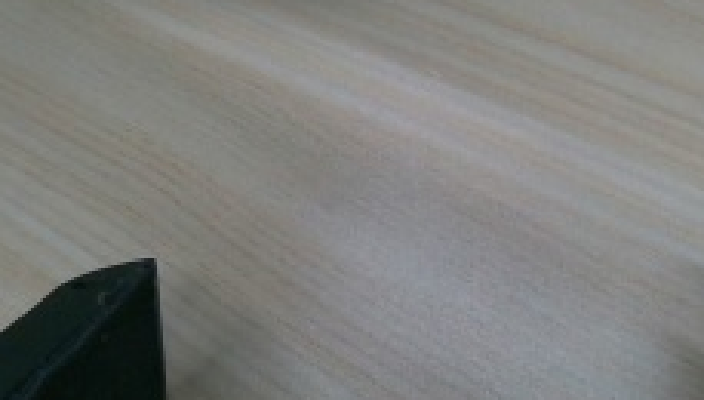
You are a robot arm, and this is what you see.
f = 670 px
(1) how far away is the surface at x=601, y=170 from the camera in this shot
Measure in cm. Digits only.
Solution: 11.9
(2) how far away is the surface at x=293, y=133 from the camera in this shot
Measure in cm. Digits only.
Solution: 12.6
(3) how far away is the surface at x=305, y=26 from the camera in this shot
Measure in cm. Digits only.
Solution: 14.1
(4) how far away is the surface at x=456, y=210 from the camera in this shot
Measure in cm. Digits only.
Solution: 11.6
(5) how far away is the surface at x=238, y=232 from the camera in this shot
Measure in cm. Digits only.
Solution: 11.6
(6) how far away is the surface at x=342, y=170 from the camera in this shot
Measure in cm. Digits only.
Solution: 12.2
